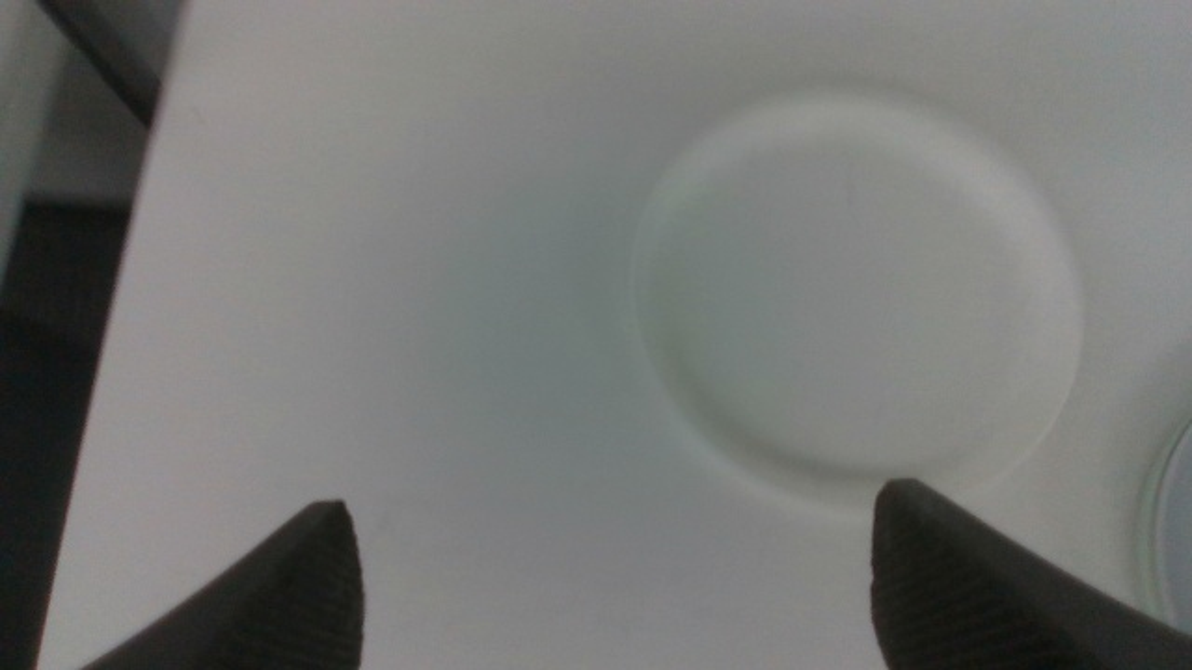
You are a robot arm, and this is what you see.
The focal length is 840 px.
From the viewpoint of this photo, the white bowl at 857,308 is 14.3 inches away.
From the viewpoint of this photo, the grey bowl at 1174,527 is 13.4 inches away.
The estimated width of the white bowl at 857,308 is 7.5 inches.
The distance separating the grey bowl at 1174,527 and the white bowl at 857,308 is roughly 6.0 inches.
